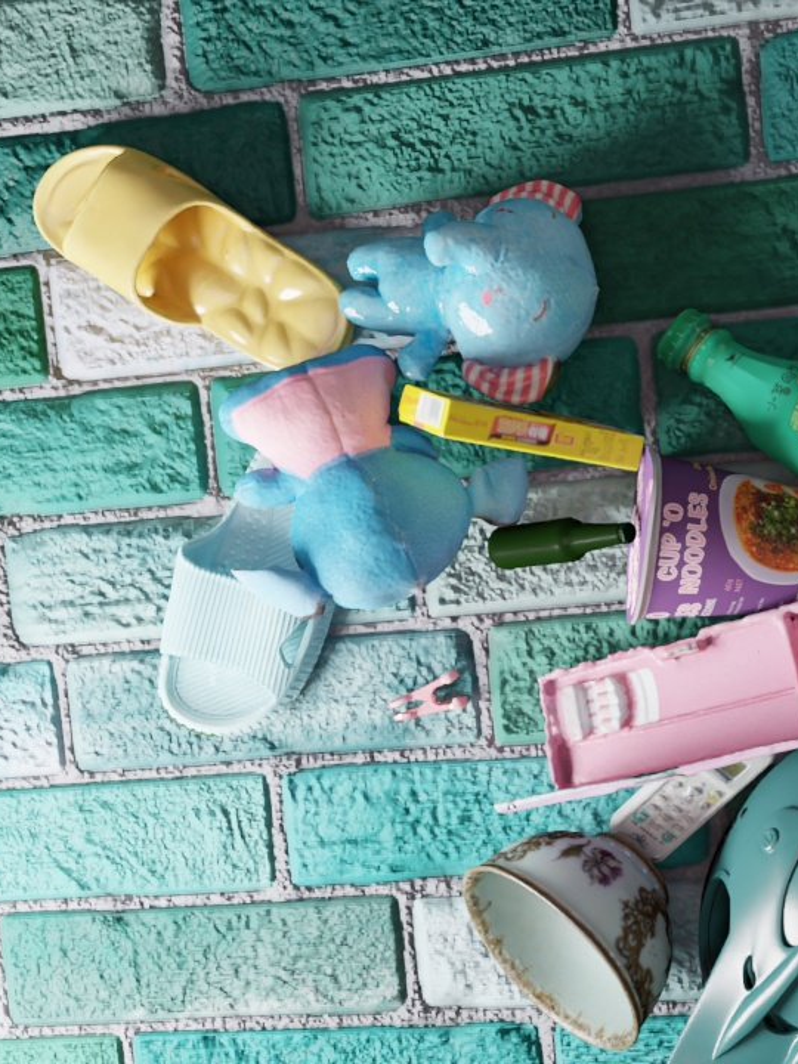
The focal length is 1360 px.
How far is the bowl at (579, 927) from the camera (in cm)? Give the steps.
Edge pixels: (596, 834), (597, 1047)
Physical size ≈ 14.9 cm
Size in pixels = √((597 - 596)² + (1047 - 834)²) = 213 px
Distance from the camera = focal length · physical size / size in pixels = 1360 · 14.9 / 213 = 95.1 cm
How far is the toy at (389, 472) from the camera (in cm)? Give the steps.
Edge pixels: (233, 492), (527, 490)
Physical size ≈ 20.2 cm
Size in pixels = √((527 - 233)² + (492 - 490)²) = 294 px
Distance from the camera = focal length · physical size / size in pixels = 1360 · 20.2 / 294 = 93.4 cm
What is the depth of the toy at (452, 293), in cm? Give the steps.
Edge pixels: (339, 296), (598, 296)
Physical size ≈ 17.8 cm
Size in pixels = 598 - 339 = 259 px
Distance from the camera = focal length · physical size / size in pixels = 1360 · 17.8 / 259 = 93.5 cm
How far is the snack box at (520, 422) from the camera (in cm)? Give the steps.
Edge pixels: (398, 405), (642, 455)
Physical size ≈ 16.8 cm
Size in pixels = √((642 - 398)² + (455 - 405)²) = 249 px
Distance from the camera = focal length · physical size / size in pixels = 1360 · 16.8 / 249 = 91.8 cm
